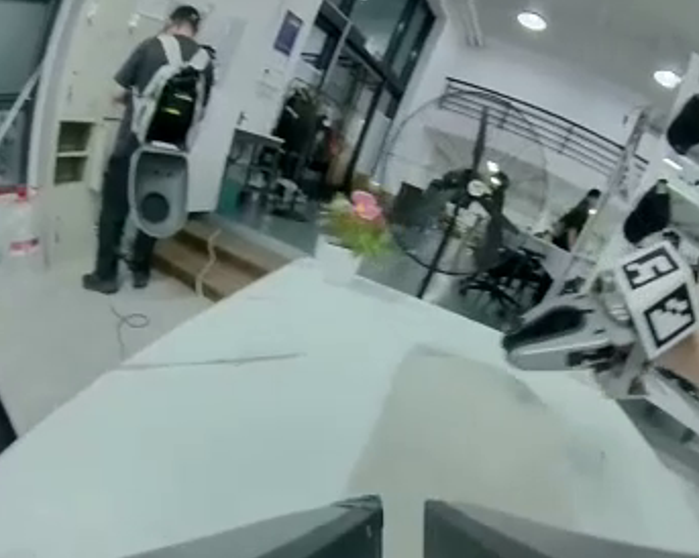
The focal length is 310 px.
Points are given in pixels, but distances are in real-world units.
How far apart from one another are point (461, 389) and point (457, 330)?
0.198 metres

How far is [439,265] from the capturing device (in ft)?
4.677

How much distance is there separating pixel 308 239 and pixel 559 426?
2624 mm

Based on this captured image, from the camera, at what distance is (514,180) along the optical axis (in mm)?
1271

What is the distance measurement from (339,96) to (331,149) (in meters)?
1.028

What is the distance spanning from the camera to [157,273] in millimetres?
2018

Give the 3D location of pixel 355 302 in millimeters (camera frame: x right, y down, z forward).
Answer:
(9, 37, 493)

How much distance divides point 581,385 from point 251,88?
3.663m

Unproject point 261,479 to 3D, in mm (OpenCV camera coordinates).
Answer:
(-60, 124, 168)

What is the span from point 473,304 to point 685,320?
243.3 centimetres

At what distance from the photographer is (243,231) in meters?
2.591

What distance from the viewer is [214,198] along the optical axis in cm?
274.4

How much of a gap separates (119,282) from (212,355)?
2.017 meters

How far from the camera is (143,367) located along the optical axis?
232 mm

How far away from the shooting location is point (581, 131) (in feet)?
17.638

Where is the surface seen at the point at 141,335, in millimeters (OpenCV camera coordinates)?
(-1041, 231, 1413)

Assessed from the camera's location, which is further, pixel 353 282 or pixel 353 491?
pixel 353 282

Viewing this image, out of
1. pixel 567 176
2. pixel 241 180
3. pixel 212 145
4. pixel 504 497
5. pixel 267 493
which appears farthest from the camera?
pixel 567 176

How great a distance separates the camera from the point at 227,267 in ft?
7.014

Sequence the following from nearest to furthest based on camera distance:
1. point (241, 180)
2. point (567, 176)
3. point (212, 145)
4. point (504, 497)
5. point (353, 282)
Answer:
point (504, 497)
point (353, 282)
point (212, 145)
point (241, 180)
point (567, 176)

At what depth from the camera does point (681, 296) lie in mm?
175

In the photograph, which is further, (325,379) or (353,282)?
(353,282)

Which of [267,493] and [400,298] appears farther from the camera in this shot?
[400,298]
